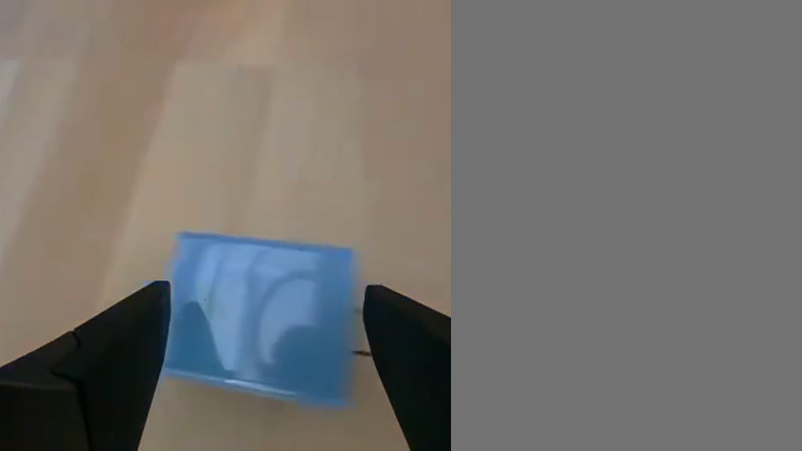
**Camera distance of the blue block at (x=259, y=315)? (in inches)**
4

